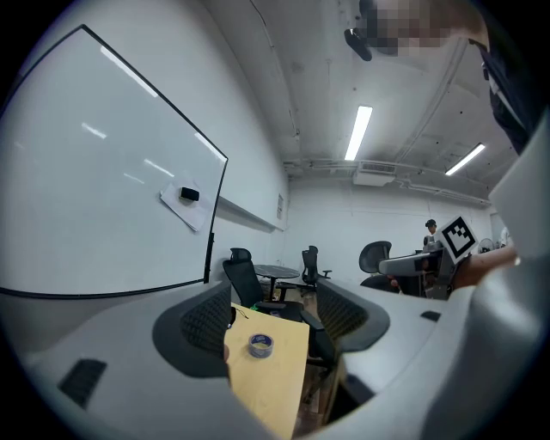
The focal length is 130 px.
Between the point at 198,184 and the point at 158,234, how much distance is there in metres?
0.335

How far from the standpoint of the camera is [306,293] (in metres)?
2.621

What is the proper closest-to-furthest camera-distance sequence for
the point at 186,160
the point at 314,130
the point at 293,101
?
the point at 186,160
the point at 293,101
the point at 314,130

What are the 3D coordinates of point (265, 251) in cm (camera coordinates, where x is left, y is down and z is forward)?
(19.5, 59.6, 250.2)

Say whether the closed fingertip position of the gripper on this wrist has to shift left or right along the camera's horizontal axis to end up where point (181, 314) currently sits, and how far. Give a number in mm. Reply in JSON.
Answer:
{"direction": "left", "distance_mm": 47}

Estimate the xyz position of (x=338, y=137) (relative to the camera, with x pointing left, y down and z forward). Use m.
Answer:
(-1.178, -1.581, 2.072)

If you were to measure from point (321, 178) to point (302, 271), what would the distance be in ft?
8.300

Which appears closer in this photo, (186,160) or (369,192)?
(186,160)

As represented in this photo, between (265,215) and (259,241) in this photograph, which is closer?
(265,215)

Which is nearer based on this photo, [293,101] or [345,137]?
[293,101]

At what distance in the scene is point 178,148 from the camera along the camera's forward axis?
1.604ft

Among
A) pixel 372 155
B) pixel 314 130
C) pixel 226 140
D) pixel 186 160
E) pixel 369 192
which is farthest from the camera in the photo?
pixel 369 192

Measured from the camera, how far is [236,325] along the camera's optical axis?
0.469 metres

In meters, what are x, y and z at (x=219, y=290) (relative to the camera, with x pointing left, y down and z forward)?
(0.034, 0.043, 0.070)

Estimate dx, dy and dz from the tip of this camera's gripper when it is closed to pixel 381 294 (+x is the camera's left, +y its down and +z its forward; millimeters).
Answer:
(-46, -16, -60)

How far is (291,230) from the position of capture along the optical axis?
3288 mm

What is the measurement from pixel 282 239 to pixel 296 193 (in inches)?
51.03

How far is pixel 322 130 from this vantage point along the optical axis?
1.978m

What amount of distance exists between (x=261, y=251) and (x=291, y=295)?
1.172m

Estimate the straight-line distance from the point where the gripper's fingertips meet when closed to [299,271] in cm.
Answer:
319.2

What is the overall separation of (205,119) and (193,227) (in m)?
0.784

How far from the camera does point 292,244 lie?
10.522 ft

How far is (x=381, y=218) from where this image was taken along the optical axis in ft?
9.041

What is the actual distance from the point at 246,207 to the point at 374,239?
3.088 metres

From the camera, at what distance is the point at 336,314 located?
0.207ft

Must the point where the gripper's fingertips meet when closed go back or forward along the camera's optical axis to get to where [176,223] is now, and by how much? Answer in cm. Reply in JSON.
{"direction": "forward", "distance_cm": 43.0}

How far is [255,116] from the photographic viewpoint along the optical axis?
1.434m
